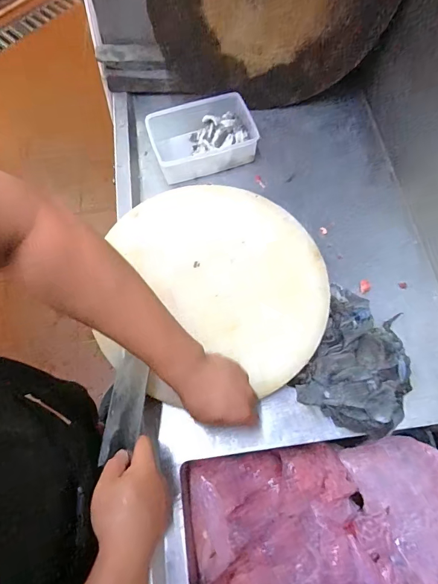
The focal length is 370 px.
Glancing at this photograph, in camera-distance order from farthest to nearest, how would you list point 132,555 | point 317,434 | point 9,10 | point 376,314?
point 9,10
point 376,314
point 317,434
point 132,555

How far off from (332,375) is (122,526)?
0.34 m

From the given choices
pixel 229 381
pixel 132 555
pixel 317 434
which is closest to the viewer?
pixel 132 555

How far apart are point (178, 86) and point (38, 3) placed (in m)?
2.11

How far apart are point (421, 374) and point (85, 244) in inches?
21.34

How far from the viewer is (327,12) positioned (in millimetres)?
644

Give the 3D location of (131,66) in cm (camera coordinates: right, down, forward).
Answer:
(-18.9, -48.6, 78.6)

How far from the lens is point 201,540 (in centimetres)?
59.6

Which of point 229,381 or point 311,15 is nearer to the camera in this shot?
point 229,381

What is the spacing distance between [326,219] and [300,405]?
0.35 meters

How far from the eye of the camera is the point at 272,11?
0.65m

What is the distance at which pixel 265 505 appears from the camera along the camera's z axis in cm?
59.4

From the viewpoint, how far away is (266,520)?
58.8 centimetres

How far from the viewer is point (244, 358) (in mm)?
571

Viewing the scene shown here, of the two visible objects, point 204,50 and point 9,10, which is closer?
point 204,50

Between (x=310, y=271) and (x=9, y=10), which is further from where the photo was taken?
(x=9, y=10)

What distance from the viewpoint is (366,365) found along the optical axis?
0.55 m

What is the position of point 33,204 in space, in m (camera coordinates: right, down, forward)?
(-0.155, -0.073, 0.306)

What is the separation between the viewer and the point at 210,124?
0.76 metres

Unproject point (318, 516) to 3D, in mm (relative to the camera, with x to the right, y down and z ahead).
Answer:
(165, 370, 602)

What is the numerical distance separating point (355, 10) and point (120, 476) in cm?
81.7

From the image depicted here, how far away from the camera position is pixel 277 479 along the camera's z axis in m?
0.60

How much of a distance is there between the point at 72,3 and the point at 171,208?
2.36 meters
